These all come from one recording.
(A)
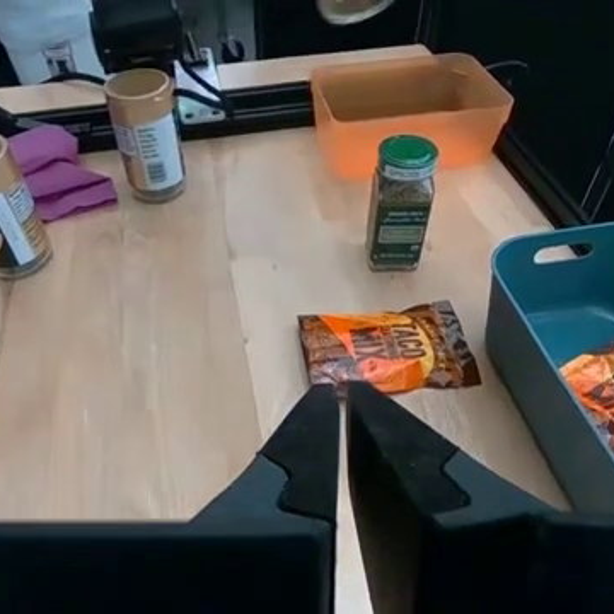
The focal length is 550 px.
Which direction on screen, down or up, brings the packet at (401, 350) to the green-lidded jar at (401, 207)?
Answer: up
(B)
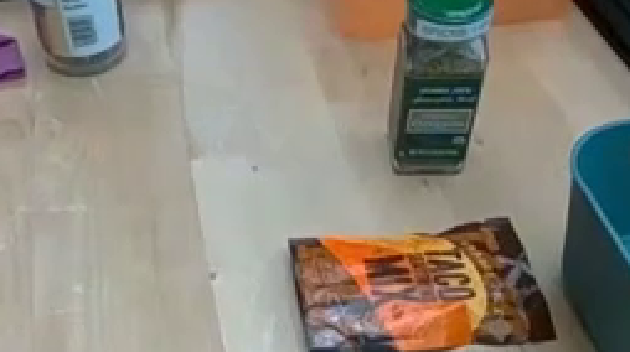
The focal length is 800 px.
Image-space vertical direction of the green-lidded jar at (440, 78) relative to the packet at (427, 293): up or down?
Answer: up
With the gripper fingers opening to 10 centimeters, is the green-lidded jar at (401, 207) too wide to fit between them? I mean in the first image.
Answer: no
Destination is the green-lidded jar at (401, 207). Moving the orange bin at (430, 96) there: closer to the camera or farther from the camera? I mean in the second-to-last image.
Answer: closer
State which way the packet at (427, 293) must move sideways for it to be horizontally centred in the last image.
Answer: left
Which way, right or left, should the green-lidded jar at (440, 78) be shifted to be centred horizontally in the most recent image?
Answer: left
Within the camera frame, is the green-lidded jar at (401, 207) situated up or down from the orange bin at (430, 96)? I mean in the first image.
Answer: down
